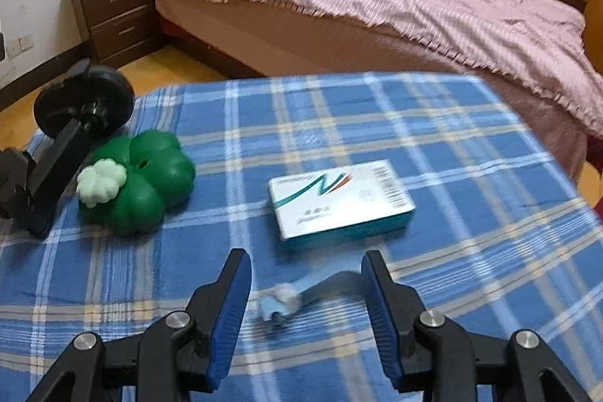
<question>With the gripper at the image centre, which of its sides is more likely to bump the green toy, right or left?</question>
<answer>left</answer>
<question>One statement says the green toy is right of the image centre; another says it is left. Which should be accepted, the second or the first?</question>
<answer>the second</answer>
